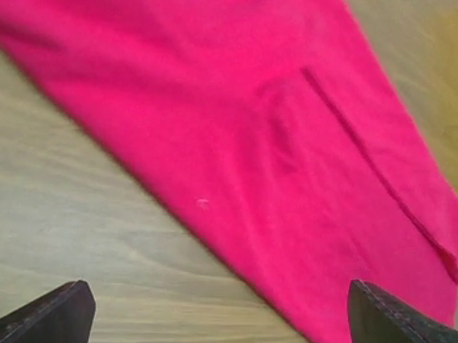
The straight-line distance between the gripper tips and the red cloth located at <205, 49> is 20.1 centimeters.
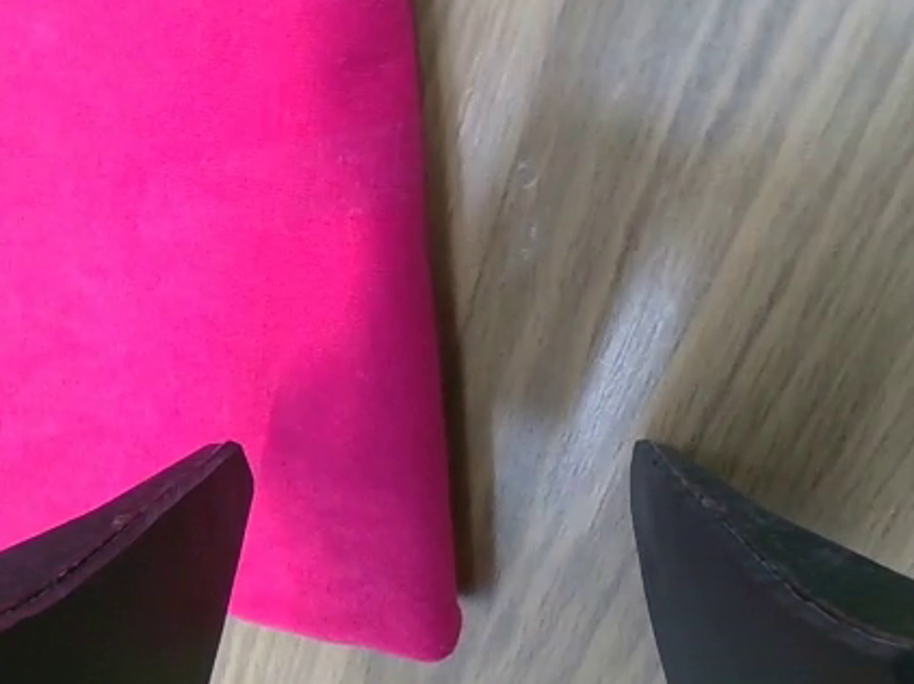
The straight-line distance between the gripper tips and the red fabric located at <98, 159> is 8.8 centimeters.
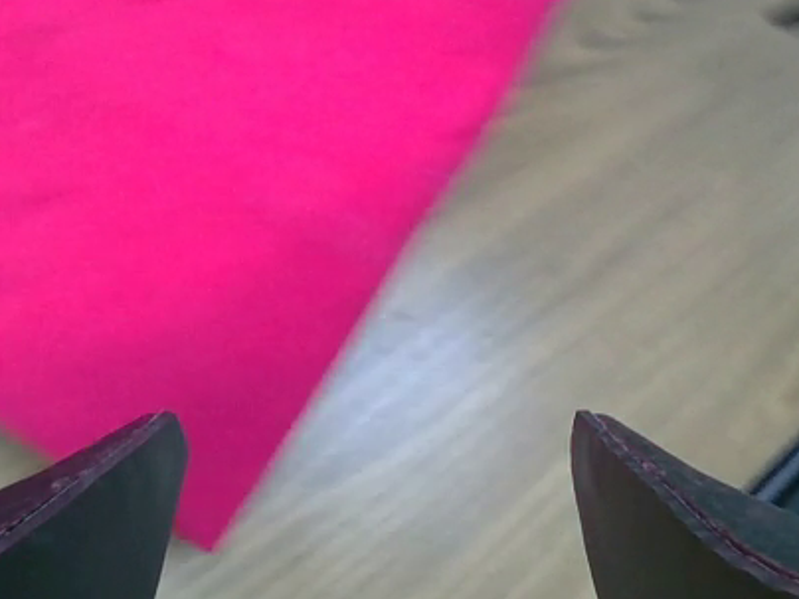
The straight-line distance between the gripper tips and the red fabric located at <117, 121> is 12.5 centimeters.
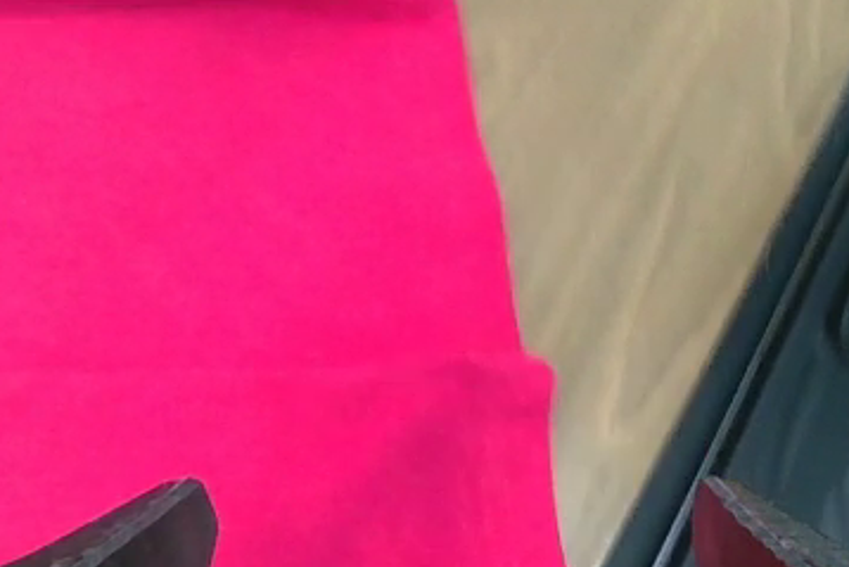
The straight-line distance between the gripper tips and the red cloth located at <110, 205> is 15.2 centimeters.
